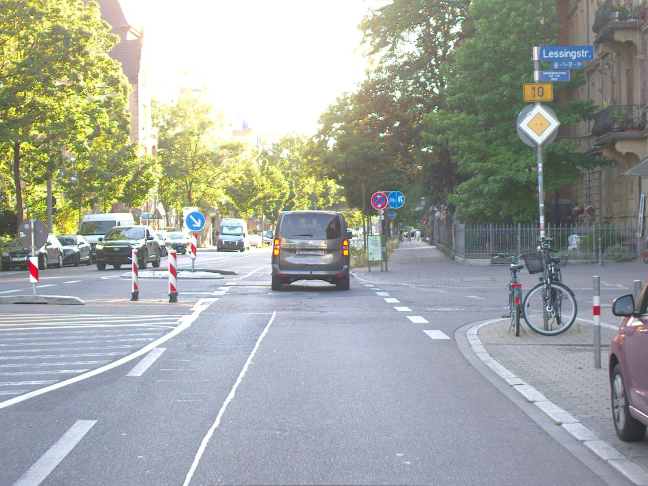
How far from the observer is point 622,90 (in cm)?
5292

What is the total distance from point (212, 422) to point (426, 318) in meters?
11.8

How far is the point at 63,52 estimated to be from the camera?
177 ft

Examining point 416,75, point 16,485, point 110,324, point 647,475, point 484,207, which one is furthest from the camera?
point 416,75

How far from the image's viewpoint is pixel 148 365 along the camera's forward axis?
14559 mm

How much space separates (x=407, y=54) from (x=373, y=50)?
26.1 feet

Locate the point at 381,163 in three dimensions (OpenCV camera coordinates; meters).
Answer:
(2.54, -3.47, 61.11)

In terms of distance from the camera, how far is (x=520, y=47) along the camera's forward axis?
49.4 m

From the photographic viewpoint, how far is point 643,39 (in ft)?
150

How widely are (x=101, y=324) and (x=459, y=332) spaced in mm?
5233

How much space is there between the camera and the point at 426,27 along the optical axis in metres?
57.0

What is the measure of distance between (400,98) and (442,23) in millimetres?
7083

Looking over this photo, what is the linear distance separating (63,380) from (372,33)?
170ft

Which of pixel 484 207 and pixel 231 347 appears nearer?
pixel 231 347

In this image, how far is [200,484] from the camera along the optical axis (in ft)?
26.5

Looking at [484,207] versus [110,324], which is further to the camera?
[484,207]

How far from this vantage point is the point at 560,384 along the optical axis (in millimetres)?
13174

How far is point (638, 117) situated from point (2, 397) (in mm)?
39360

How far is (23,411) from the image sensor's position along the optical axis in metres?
11.0

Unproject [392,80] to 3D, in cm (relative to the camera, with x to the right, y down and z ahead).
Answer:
(320, -755, 6503)

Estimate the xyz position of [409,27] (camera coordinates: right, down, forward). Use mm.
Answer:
(3609, -9052, 58791)

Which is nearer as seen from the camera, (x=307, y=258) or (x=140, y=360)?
(x=140, y=360)

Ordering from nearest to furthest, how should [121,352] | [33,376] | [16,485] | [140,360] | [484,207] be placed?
[16,485]
[33,376]
[140,360]
[121,352]
[484,207]
